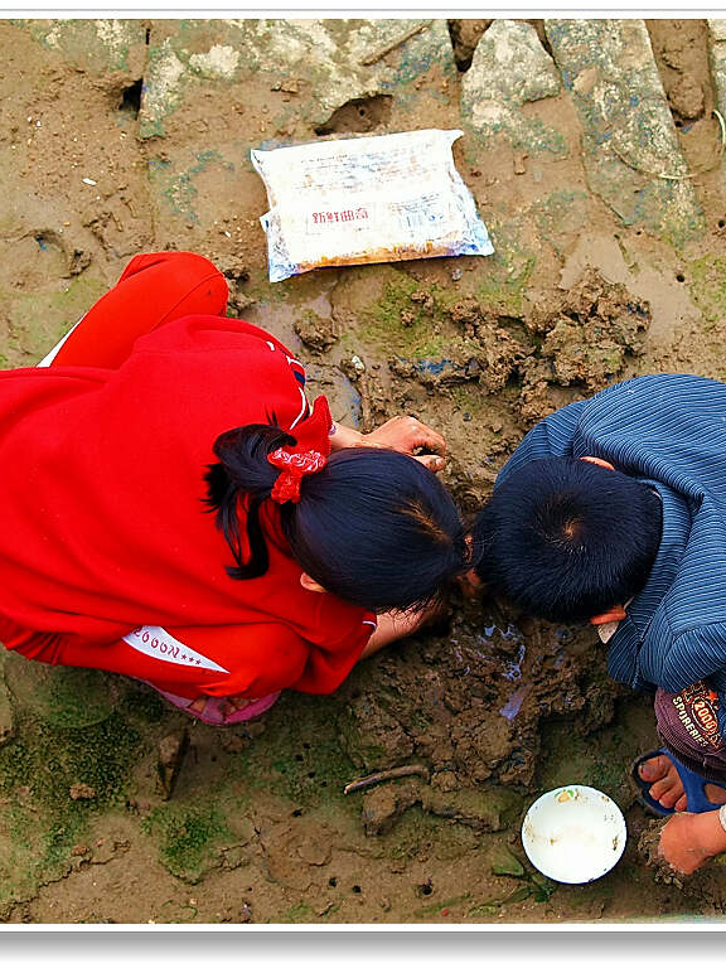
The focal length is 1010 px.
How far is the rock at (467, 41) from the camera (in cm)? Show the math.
Edge pixels: (464, 19), (464, 71)
True span ≈ 15.0 cm
Apparent span = 71 − 19 = 52 px
Distance = focal length × true span / apparent span = 1010 × 15.0 / 52 = 291.3 cm
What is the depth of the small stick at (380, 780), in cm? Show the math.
Edge pixels: (343, 787), (428, 768)
True span ≈ 21.7 cm
Apparent span = √((428 − 343)² + (787 − 768)²) = 87 px
Distance = focal length × true span / apparent span = 1010 × 21.7 / 87 = 251.9 cm
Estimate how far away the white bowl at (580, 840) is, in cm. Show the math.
Edge pixels: (520, 833), (626, 833)
True span ≈ 25.9 cm
Apparent span = 626 − 520 = 106 px
Distance = focal length × true span / apparent span = 1010 × 25.9 / 106 = 246.8 cm
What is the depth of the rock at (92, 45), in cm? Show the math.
Edge pixels: (30, 33), (145, 37)
True span ≈ 32.7 cm
Apparent span = √((145 − 30)² + (37 − 33)²) = 115 px
Distance = focal length × true span / apparent span = 1010 × 32.7 / 115 = 287.2 cm
